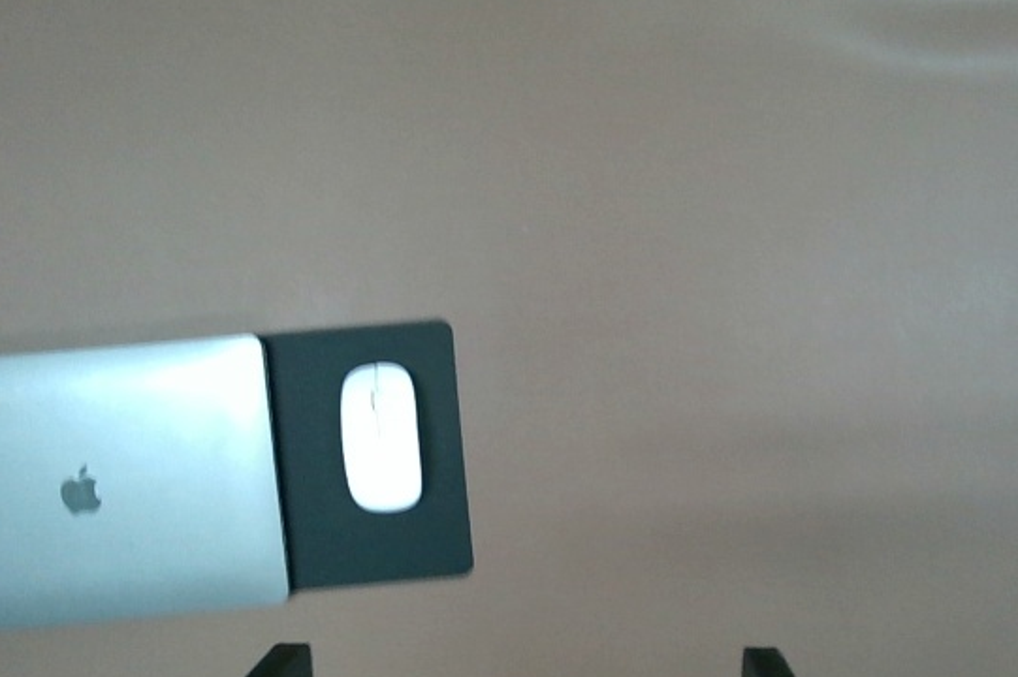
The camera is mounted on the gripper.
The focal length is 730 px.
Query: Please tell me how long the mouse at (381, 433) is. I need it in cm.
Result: Roughly 11.9 cm.
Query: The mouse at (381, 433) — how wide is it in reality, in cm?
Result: Something like 6.0 cm.
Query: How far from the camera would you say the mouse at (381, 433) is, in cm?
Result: Maybe 57.8 cm.
